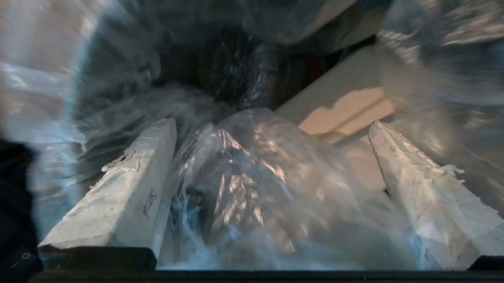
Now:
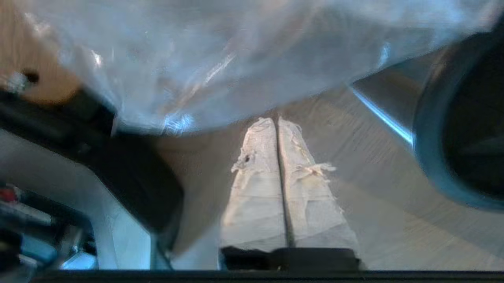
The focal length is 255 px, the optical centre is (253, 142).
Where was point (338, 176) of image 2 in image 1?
out of view
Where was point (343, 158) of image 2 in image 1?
out of view
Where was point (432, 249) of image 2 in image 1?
out of view
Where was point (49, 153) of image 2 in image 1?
out of view
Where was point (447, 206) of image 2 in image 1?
out of view
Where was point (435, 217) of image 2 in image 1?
out of view
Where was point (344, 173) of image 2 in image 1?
out of view
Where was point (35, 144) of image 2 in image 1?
out of view
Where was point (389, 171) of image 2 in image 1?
out of view
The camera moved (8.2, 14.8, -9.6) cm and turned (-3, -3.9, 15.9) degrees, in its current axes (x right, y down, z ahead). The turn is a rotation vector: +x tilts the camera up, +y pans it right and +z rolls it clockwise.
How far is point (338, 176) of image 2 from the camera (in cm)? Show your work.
Same point in image 1: out of view, so can't triangulate
Estimated depth ≈ 58.0 cm
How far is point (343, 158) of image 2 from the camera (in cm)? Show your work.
Same point in image 1: out of view, so can't triangulate
Estimated depth ≈ 55.8 cm
